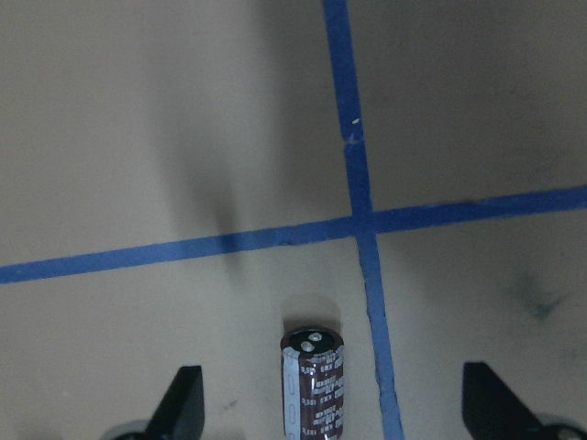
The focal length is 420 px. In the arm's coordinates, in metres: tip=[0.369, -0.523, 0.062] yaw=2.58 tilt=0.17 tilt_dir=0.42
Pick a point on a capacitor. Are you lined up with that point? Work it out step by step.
Capacitor: pixel (313, 380)
Going straight down, the gripper lands at: (330, 305)
Gap right in the image ~ -0.008 m
Gap up in the image ~ -0.027 m
Image right, in the arm's axes = (cos(yaw), sin(yaw)) = (cos(2.58), sin(2.58)) = (-0.846, 0.533)
Image up, in the arm's axes = (-sin(yaw), cos(yaw)) = (-0.533, -0.846)
Move = gap right * image right + gap up * image up = -0.008 * (-0.846, 0.533) + (-0.027) * (-0.533, -0.846) = (0.021, 0.019) m
New position = tip + move = (0.369, -0.523) + (0.021, 0.019) = (0.390, -0.504) m
Distance to move = sqrt(0.021**2 + 0.019**2) = 0.028 m
Lined up (within 0.02 m)? 0.028 >= 0.02, so no
